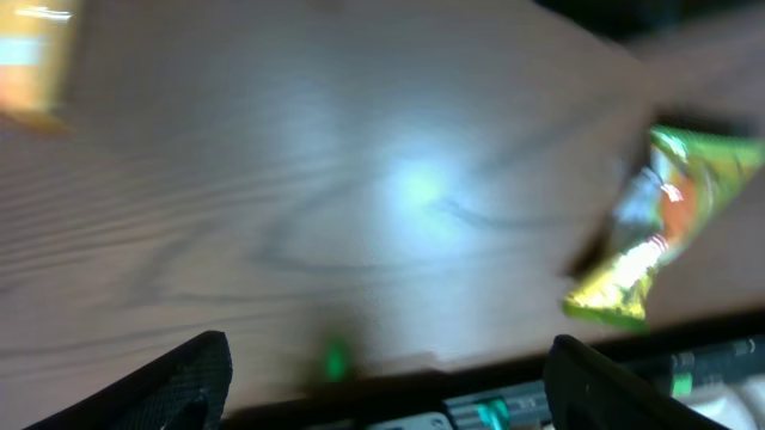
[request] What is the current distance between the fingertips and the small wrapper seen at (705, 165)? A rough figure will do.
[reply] About 21cm
